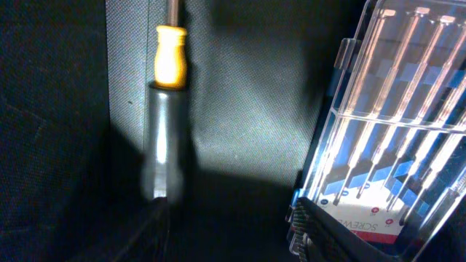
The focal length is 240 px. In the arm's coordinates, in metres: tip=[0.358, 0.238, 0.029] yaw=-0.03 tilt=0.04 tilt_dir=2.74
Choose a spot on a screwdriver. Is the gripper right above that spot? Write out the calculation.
Screwdriver: at (421, 11)
Going straight down, the gripper lands at: (234, 163)
Gap right in the image ≈ 0.074 m
Gap up in the image ≈ 0.075 m
Image right, in the arm's axes = (cos(yaw), sin(yaw)) = (cos(-0.03), sin(-0.03)) = (1.000, -0.030)
Image up, in the arm's axes = (-sin(yaw), cos(yaw)) = (0.030, 1.000)
Move = gap right * image right + gap up * image up = 0.074 * (1.000, -0.030) + 0.075 * (0.030, 1.000) = (0.076, 0.073) m
Goal = tip + move = (0.358, 0.238) + (0.076, 0.073) = (0.434, 0.311) m
Distance to move = sqrt(0.076^2 + 0.073^2) = 0.105 m
Lined up (within 0.02 m)? 0.105 >= 0.02, so no
